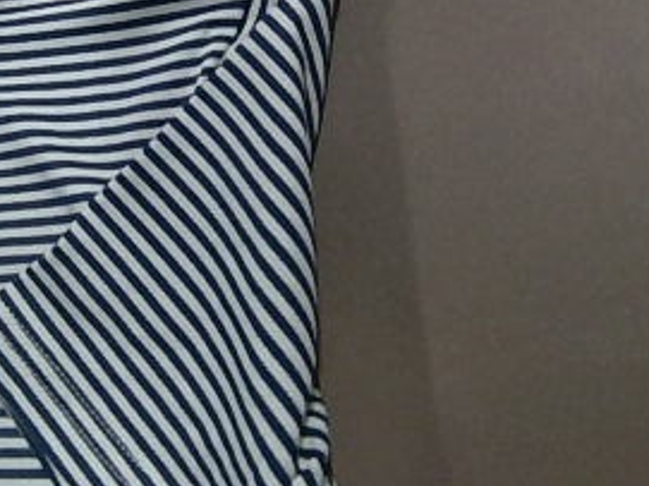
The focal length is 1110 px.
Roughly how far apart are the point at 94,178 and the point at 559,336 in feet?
0.49

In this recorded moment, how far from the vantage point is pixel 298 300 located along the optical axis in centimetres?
31.0

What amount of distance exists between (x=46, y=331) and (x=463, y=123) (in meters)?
0.14

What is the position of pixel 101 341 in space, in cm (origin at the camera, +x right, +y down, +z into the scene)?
(-6.9, 3.1, 34.0)

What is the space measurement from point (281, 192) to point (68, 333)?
84mm

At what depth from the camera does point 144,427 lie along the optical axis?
1.083 feet

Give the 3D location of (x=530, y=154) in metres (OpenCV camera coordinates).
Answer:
(0.058, -0.026, 0.325)

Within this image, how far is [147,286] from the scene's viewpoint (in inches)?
13.31

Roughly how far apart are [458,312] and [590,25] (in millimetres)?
92

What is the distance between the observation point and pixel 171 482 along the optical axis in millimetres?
324

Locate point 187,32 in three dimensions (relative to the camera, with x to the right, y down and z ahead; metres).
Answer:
(-0.045, -0.069, 0.359)

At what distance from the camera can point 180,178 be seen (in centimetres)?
34.2

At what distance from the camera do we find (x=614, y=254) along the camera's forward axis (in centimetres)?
31.4

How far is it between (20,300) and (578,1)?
0.19 m

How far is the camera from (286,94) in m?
0.33

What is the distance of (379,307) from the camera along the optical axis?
1.070 feet

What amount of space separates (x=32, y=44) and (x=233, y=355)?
0.453 feet

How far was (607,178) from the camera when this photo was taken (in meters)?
0.32
